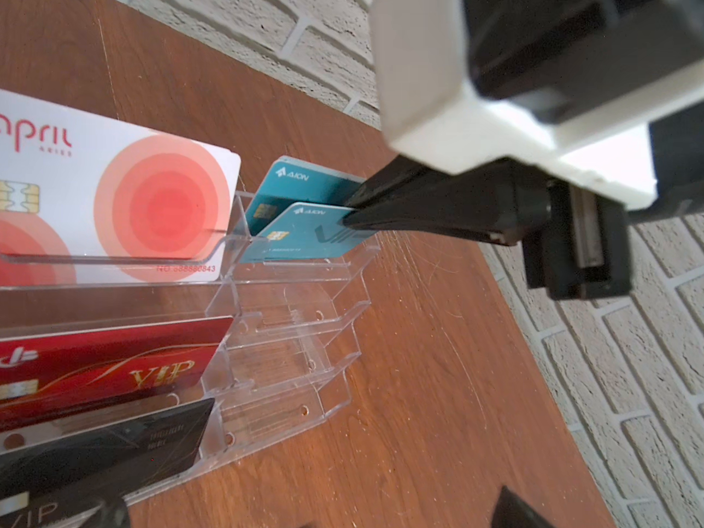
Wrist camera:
Give me the range from the camera to the spot at pixel (x=312, y=129).
A: 4.1 inches B: 18.1 inches C: 8.6 inches D: 38.2 inches
B: 18.1 inches

Not the pixel distance, the real one: how far is the spot at pixel (x=418, y=357) from the spot at pixel (x=158, y=393)?
A: 11.1 inches B: 19.2 inches C: 6.4 inches D: 3.7 inches
A: 11.1 inches

Quick one: depth of the spot at pixel (x=418, y=357)?
A: 15.3 inches B: 27.4 inches
A: 15.3 inches

Quick one: depth of the spot at pixel (x=131, y=28)?
A: 4.0 inches B: 22.1 inches C: 12.5 inches D: 7.0 inches
C: 12.5 inches

Where along the depth axis is the spot at pixel (x=639, y=3), counting from the camera?
A: 16.4 inches B: 8.4 inches C: 2.2 inches D: 4.3 inches
C: 2.2 inches

